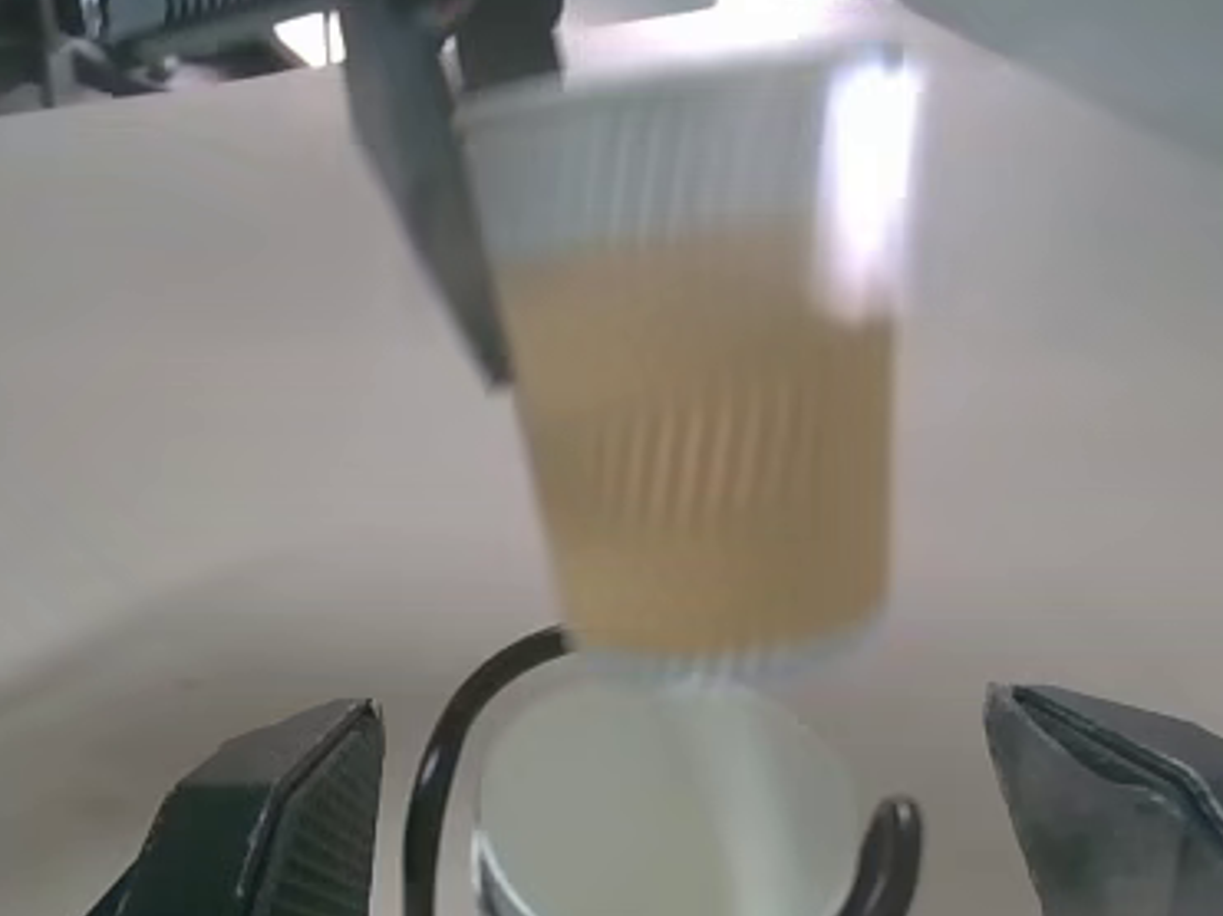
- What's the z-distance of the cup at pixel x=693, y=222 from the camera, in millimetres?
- 171 mm or so.
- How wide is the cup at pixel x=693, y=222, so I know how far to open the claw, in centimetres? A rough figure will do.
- The cup at pixel x=693, y=222: about 5 cm.
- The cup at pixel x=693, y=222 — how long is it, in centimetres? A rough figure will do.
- Somewhere around 9 cm.
